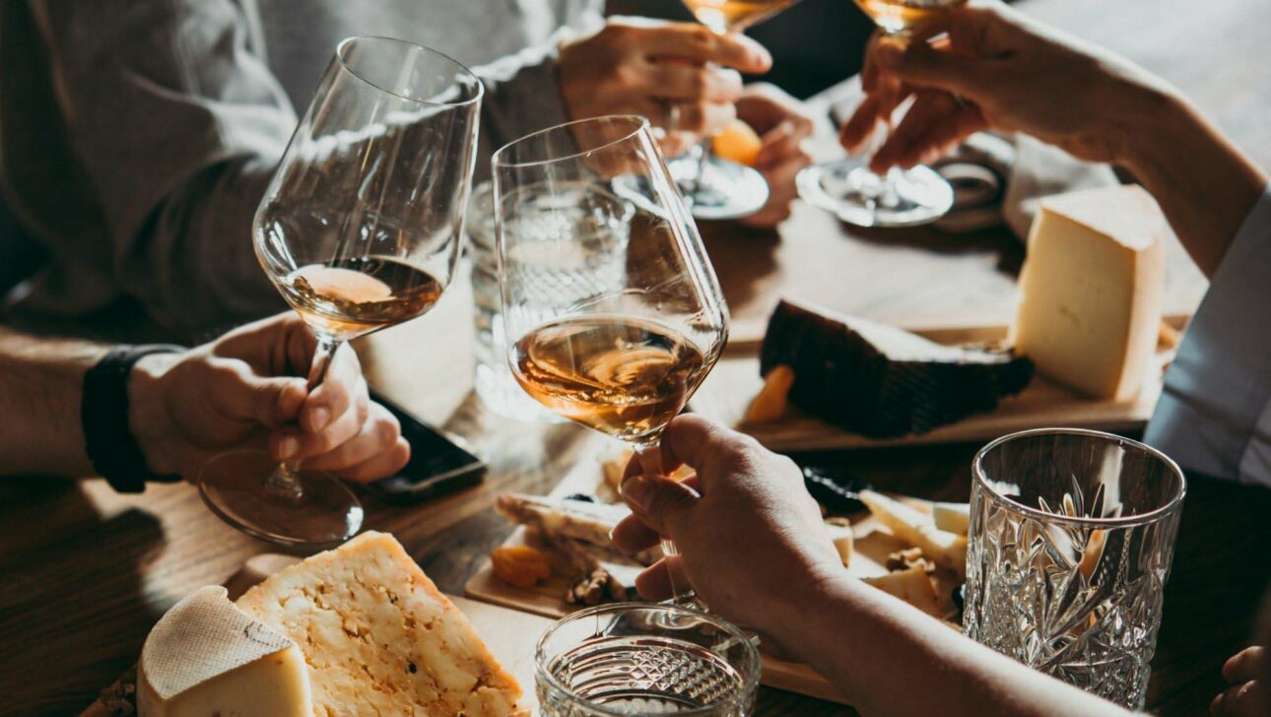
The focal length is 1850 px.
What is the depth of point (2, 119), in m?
1.107
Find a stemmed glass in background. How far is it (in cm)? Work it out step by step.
Pixel: (356, 247)
Edge pixels: (268, 537), (413, 44)
Apparent size = √((413 − 268)² + (537 − 44)²) = 514 px
True size ≈ 21.2 cm
Distance = focal length × true size / apparent size = 1850 × 21.2 / 514 = 76.3 cm
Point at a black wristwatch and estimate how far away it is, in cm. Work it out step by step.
Pixel: (114, 420)
Edge pixels: (114, 348), (121, 492)
Apparent size = √((121 − 114)² + (492 − 348)²) = 144 px
True size ≈ 6.5 cm
Distance = focal length × true size / apparent size = 1850 × 6.5 / 144 = 83.5 cm
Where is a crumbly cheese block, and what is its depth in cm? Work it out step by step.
Pixel: (1095, 289)
Edge pixels: (1085, 393), (1104, 187)
Apparent size = √((1104 − 1085)² + (393 − 187)²) = 207 px
True size ≈ 10.5 cm
Distance = focal length × true size / apparent size = 1850 × 10.5 / 207 = 93.8 cm
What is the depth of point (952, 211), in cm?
113.0
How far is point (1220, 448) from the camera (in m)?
0.863
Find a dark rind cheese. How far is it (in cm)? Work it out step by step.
Pixel: (884, 372)
Edge pixels: (762, 353), (1016, 393)
Apparent size = √((1016 − 762)² + (393 − 353)²) = 257 px
True size ≈ 12.5 cm
Distance = focal length × true size / apparent size = 1850 × 12.5 / 257 = 90.0 cm
